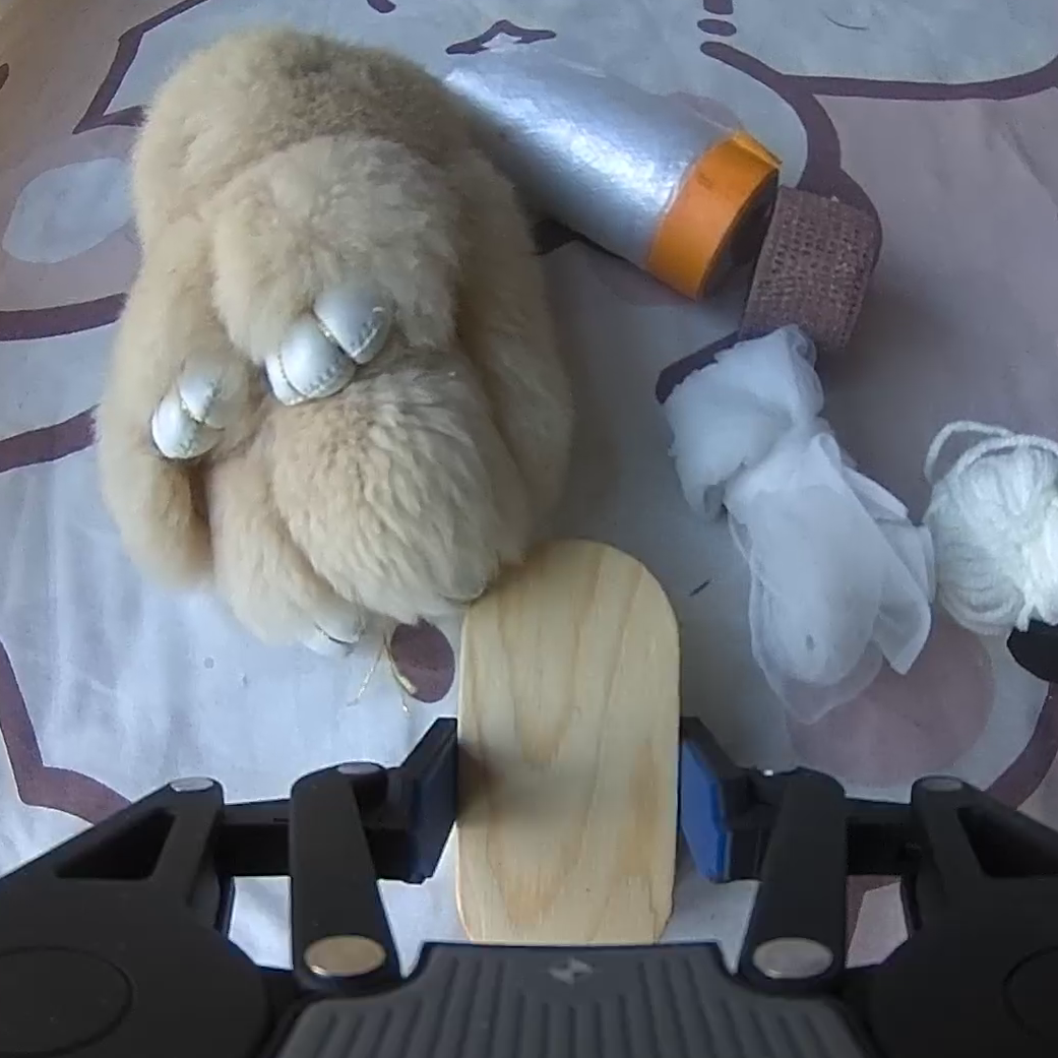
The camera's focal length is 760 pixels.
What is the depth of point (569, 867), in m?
0.136
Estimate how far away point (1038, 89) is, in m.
0.242
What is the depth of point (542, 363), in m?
0.153
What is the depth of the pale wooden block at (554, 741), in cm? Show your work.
Actual span ≈ 4.2 cm
Endpoints: (460, 740), (679, 744)
Apparent span = √((679 − 460)² + (744 − 740)²) = 219 px
Distance from the camera = focal length × actual span / apparent span = 760 × 4.2 / 219 = 14.6 cm
